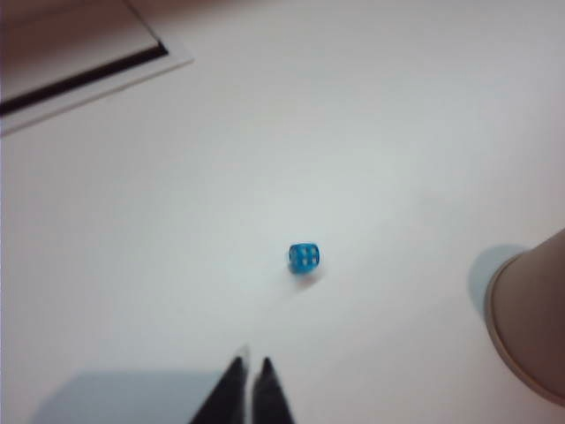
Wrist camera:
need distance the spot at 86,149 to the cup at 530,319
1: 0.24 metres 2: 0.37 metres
1: 0.24 metres
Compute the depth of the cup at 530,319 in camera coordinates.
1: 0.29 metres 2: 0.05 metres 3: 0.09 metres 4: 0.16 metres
4: 0.16 metres
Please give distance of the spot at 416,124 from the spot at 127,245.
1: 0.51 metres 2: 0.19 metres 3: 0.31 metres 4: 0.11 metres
2: 0.19 metres
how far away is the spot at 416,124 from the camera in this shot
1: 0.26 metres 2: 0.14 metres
1: 0.26 metres
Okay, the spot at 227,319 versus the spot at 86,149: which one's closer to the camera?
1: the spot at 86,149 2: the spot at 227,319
2: the spot at 227,319
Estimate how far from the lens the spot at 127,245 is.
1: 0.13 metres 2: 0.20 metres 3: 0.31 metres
2: 0.20 metres
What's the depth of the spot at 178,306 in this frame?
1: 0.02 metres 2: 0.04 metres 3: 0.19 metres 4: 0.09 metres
3: 0.19 metres
